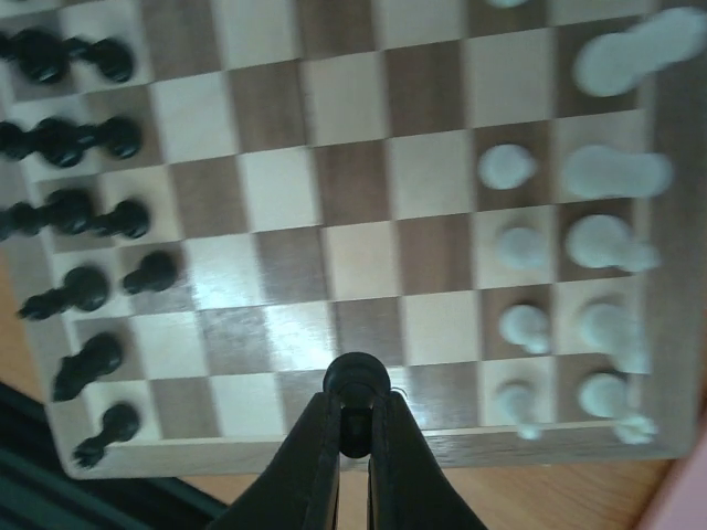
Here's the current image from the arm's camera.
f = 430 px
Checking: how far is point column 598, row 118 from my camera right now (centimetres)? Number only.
15.2
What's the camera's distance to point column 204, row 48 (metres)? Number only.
0.159
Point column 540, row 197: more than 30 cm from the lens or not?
No
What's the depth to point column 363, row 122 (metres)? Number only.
0.159
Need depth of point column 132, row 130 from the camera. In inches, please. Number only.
6.5
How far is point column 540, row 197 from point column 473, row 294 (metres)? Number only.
0.044
